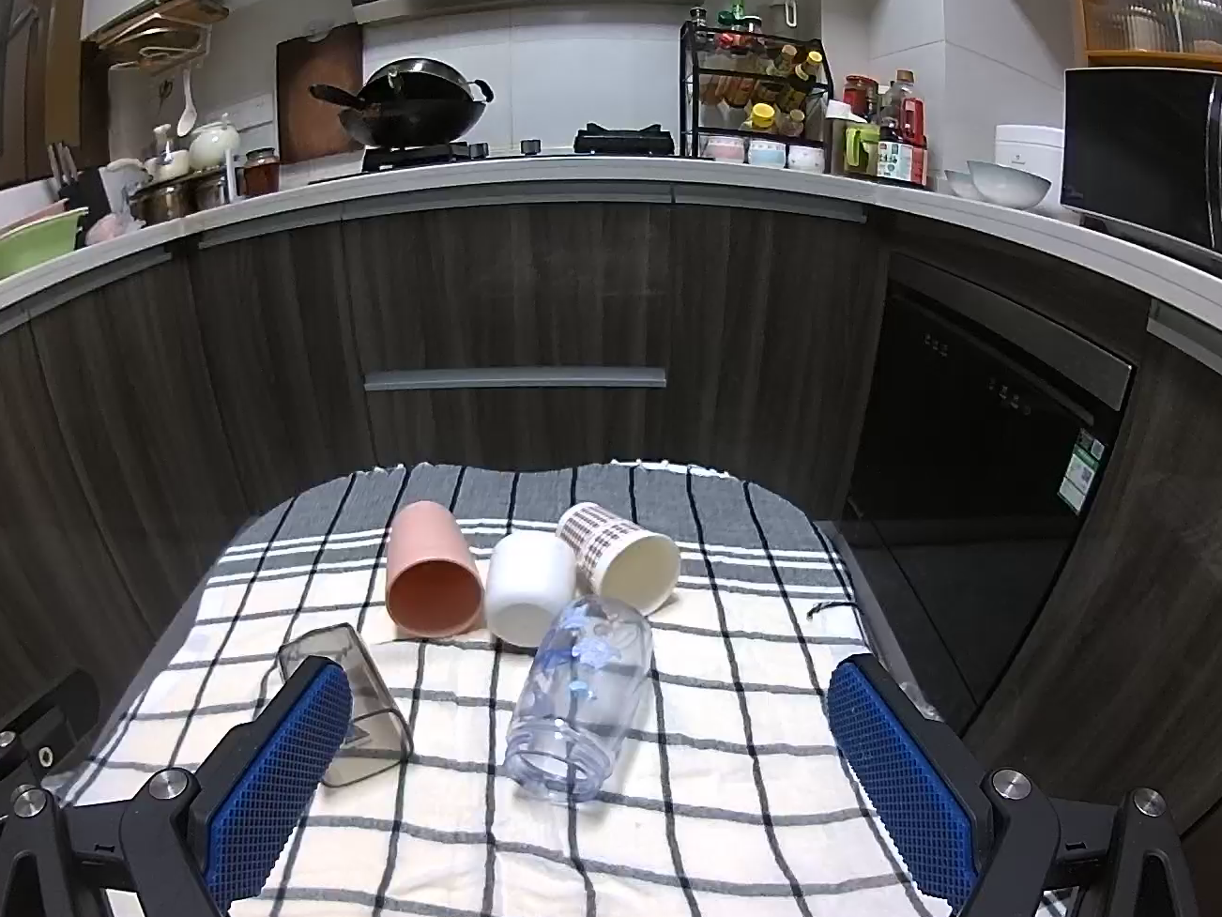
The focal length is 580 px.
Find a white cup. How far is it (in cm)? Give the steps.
Position in the image: (530, 576)
Edges: (527, 647), (534, 531)
Apparent size = √((534 − 527)² + (647 − 531)²) = 116 px
Actual size ≈ 8.6 cm
Depth = focal length × actual size ÷ apparent size = 580 × 8.6 ÷ 116 = 43.0 cm
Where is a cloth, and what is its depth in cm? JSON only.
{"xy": [728, 910], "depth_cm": 24.5}
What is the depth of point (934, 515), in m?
0.81
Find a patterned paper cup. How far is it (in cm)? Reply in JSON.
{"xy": [629, 563], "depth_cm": 42.5}
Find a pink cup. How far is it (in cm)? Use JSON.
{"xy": [441, 597], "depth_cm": 44.1}
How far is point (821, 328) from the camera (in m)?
1.01
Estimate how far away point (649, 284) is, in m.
0.99
